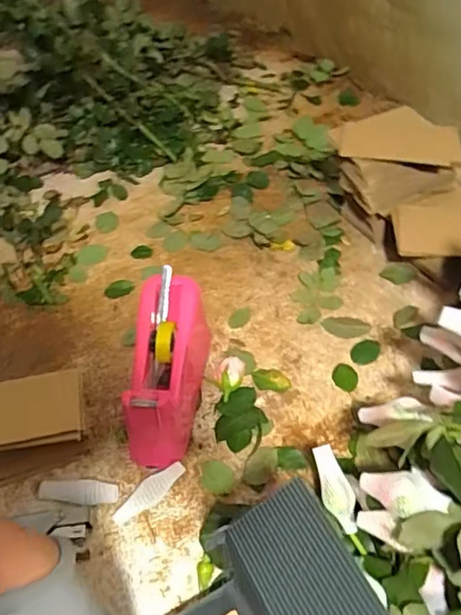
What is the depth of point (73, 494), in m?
0.584
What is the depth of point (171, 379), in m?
0.595
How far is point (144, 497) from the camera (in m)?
0.571
